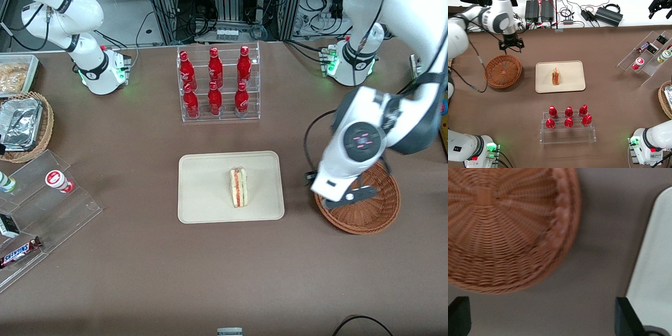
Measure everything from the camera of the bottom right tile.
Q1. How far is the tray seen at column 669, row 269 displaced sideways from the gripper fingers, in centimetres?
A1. right by 18.2 cm

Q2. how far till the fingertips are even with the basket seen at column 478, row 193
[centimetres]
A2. 23.3 cm

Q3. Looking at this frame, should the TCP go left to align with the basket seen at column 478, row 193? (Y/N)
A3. Y

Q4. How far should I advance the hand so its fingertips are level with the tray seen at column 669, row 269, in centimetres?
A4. 21.6 cm

